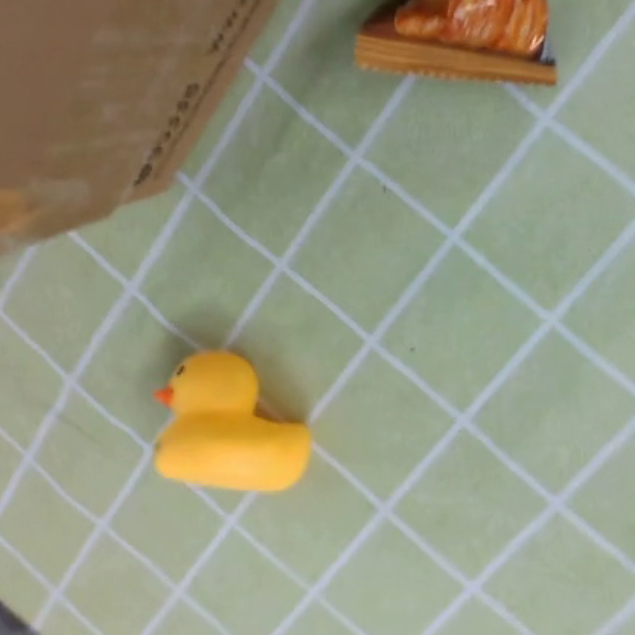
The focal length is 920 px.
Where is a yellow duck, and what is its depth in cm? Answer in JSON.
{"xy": [215, 445], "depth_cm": 30.2}
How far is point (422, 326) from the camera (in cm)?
30.1
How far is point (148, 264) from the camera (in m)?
0.33
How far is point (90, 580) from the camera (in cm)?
38.7
